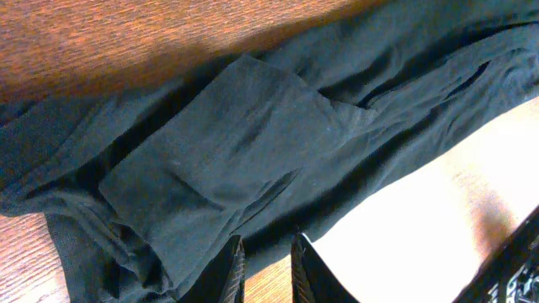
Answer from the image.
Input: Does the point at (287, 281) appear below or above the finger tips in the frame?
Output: Below.
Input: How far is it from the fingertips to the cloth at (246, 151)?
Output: 7.9 cm.
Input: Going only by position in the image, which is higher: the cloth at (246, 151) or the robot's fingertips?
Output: The cloth at (246, 151).
